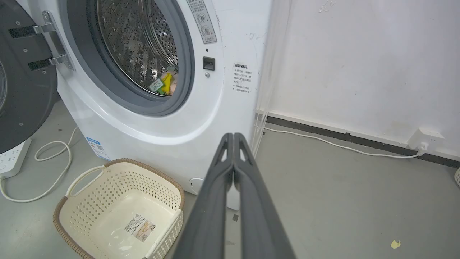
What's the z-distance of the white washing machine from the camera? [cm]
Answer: 58.9 centimetres
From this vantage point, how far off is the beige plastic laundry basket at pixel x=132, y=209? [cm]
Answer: 58.1 centimetres
